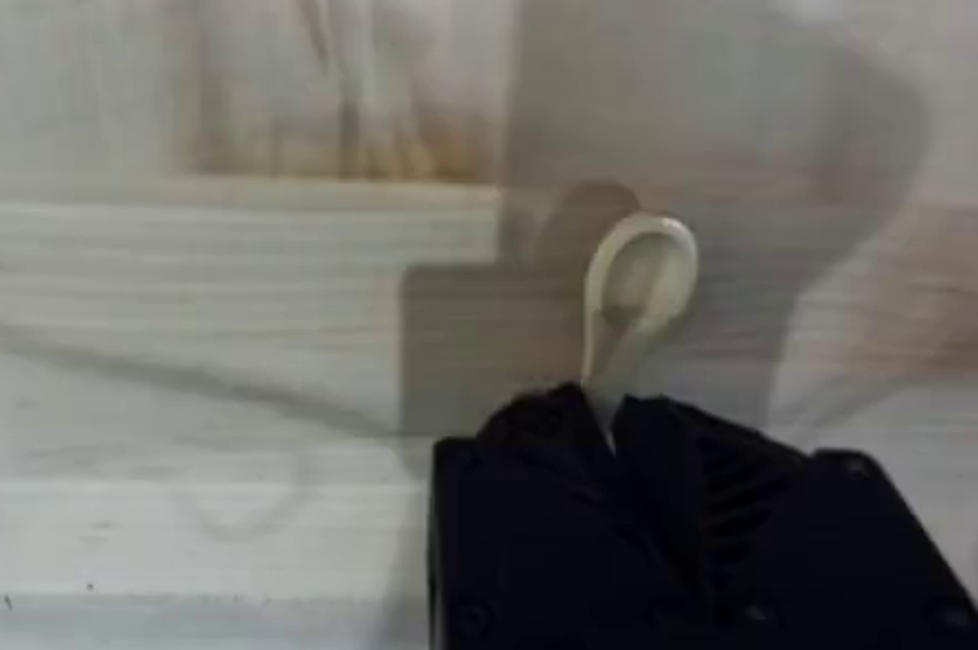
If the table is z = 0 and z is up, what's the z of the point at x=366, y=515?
0.0 centimeters
